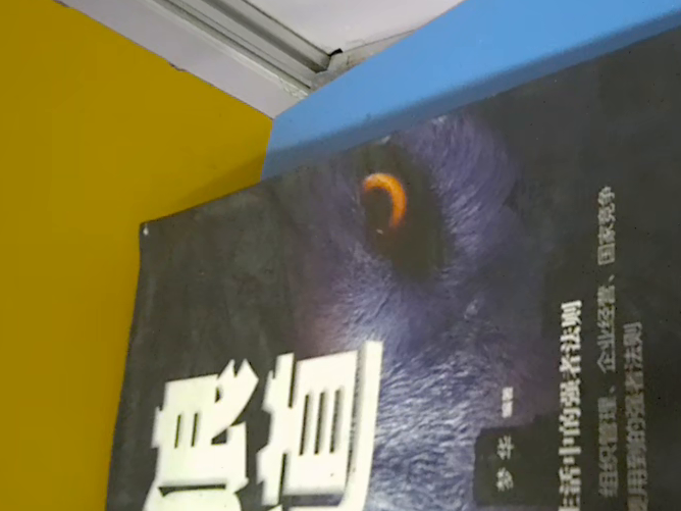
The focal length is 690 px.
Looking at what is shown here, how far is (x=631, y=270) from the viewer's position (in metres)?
0.12

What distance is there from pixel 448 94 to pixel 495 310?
90 mm

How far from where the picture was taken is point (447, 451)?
14.0 centimetres

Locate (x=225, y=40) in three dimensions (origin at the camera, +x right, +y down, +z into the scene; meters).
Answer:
(-0.087, -0.171, 0.636)

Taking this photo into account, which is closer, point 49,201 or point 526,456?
point 526,456

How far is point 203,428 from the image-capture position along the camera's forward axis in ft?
0.70

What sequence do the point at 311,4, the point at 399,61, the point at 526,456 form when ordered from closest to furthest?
1. the point at 526,456
2. the point at 399,61
3. the point at 311,4

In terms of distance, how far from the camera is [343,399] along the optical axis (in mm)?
171

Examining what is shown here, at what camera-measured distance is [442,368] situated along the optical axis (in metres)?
0.15

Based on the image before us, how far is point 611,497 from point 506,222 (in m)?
0.06

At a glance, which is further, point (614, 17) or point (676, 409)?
point (614, 17)

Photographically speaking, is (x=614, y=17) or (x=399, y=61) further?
(x=399, y=61)

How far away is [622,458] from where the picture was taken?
107 mm

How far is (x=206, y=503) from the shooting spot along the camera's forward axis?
8.02 inches

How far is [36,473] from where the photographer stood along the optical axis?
0.23 meters

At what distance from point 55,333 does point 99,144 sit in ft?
0.20

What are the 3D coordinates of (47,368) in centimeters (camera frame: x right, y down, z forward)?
(-8.1, 3.1, 23.9)

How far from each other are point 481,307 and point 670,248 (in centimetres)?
4.4

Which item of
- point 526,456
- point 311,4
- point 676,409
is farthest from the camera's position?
point 311,4

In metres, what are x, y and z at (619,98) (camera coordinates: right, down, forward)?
(0.056, -0.030, 0.129)

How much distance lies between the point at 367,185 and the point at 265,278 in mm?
44

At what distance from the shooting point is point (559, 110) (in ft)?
0.46

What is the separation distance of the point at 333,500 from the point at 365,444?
0.01 m
